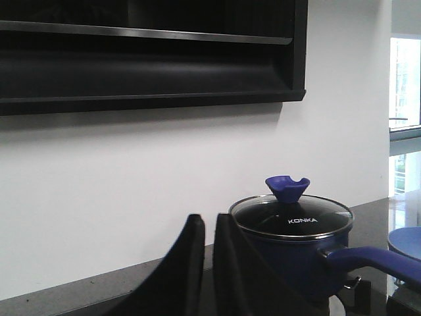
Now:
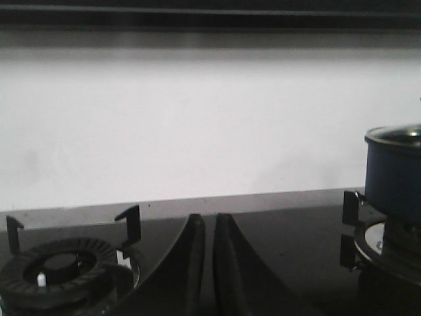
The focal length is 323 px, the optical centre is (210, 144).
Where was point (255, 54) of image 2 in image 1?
[133, 129]
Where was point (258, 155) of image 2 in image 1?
[145, 223]
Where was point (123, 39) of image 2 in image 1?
out of view
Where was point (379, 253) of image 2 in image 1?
out of view
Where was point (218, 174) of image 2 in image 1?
[104, 250]
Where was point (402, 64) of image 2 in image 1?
[262, 127]
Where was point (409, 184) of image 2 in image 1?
[263, 264]
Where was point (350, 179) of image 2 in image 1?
hidden
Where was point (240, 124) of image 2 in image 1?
[124, 197]
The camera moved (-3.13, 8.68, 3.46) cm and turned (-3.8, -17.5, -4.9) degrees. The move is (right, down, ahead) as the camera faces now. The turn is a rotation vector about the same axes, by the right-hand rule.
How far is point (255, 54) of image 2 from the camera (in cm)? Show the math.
Match in image 1: (133, 129)
Lens distortion: small
Without the rotation = (133, 129) rotated by (3.8, 17.5, 4.9) degrees = (235, 106)
Parallax in y = 106 - 54 = 52 px
Pixels from centre = 106 - 144 = -38 px
Depth = (focal length * move down - pixels from centre * move ahead) / parallax = (323 * 8.68 - (-38) * 3.46) / 52 = (2803.64 - (-131.48)) / 52 = 2935.12 / 52 = 56.4 cm
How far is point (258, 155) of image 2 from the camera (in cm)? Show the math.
Match in image 1: (145, 223)
Lens distortion: small
Without the rotation = (145, 223) rotated by (3.8, 17.5, 4.9) degrees = (239, 198)
Parallax in y = 198 - 155 = 43 px
Pixels from centre = 198 - 144 = 54 px
Depth = (focal length * move down - pixels from centre * move ahead) / parallax = (323 * 8.68 - 54 * 3.46) / 43 = (2803.64 - 186.84) / 43 = 2616.8 / 43 = 60.9 cm
